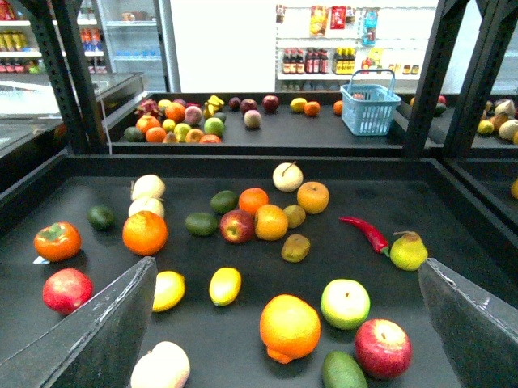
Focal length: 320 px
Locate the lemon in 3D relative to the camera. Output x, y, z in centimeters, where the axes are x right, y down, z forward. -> -16.7, 17.0, 59.5
